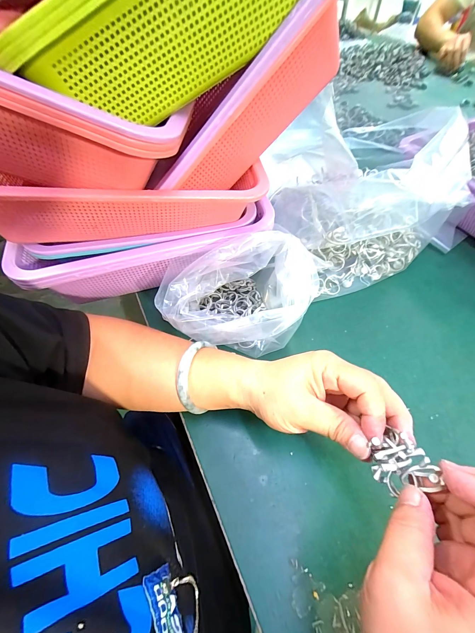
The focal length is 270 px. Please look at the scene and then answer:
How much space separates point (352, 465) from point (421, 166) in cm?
31.3

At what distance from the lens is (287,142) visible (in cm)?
41.0

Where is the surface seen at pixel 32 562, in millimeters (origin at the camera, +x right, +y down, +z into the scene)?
(-93, 111, 122)

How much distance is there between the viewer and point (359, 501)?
0.774 ft

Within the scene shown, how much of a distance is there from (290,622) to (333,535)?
64 millimetres

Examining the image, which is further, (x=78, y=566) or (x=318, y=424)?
(x=318, y=424)

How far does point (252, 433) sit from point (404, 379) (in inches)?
7.06

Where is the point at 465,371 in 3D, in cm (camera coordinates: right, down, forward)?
(25.4, 6.2, 30.2)

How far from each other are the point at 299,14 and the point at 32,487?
352 mm

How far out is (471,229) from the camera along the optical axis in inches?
15.88

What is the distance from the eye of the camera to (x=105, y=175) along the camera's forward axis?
228 mm

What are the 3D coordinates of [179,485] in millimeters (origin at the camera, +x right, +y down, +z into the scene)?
(-63, 184, 295)

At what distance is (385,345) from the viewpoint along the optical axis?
0.322 metres

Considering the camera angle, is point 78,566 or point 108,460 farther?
point 108,460

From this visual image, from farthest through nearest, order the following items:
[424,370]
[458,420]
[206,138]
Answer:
[424,370]
[458,420]
[206,138]

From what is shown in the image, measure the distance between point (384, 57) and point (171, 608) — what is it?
1.346m

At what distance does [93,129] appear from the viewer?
18.1cm

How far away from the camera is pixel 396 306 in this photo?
35.6 cm

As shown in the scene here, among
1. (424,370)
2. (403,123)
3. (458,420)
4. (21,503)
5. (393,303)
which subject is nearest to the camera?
(21,503)

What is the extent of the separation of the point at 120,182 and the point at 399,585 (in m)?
0.321

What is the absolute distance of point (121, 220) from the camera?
27.2 cm

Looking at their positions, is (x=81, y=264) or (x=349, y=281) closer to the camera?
(x=81, y=264)

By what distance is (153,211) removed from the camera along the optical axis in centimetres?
27.6
